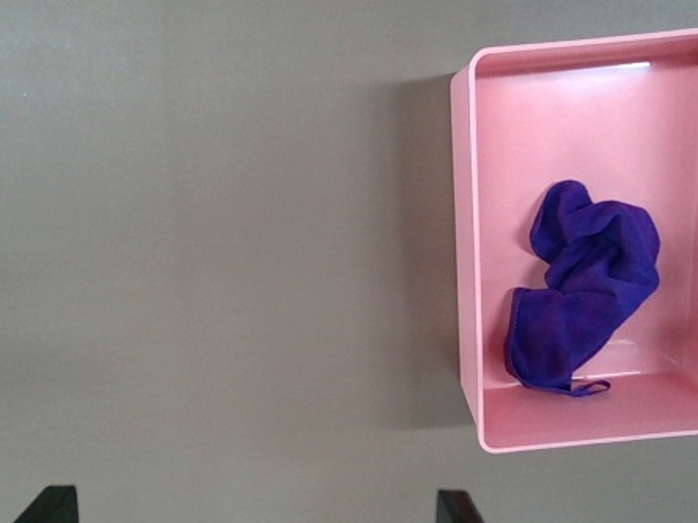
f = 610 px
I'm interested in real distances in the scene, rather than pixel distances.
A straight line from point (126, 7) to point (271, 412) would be 39.5 centimetres long.
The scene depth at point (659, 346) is 61.5 centimetres.
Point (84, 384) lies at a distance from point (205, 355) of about 12.6 centimetres.
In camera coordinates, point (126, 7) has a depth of 50.7 centimetres.
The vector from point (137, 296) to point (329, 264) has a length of 18.4 centimetres.
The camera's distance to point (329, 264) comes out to 57.1 centimetres.
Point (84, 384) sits 58.0 centimetres from the camera.
